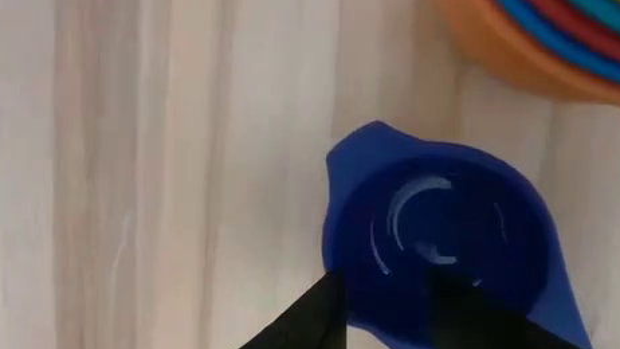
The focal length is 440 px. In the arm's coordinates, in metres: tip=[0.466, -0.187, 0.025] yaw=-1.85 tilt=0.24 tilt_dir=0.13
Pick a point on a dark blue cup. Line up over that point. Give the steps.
Dark blue cup: at (432, 207)
Where the gripper would land: (392, 273)
Offset right in the image ≈ 0.010 m
Offset up in the image ≈ 0.019 m
Image right, in the arm's axes = (cos(yaw), sin(yaw)) = (cos(-1.85), sin(-1.85)) = (-0.276, -0.961)
Image up, in the arm's axes = (-sin(yaw), cos(yaw)) = (0.961, -0.276)
Move = offset right × image right + offset up × image up = 0.010 × (-0.276, -0.961) + 0.019 × (0.961, -0.276) = (0.015, -0.015) m
New position = tip + move = (0.466, -0.187) + (0.015, -0.015) = (0.481, -0.202) m
Distance to move = √(0.015² + (-0.015)²) = 0.021 m
Lined up already (within 0.02 m)? 0.021 ≥ 0.02, so no
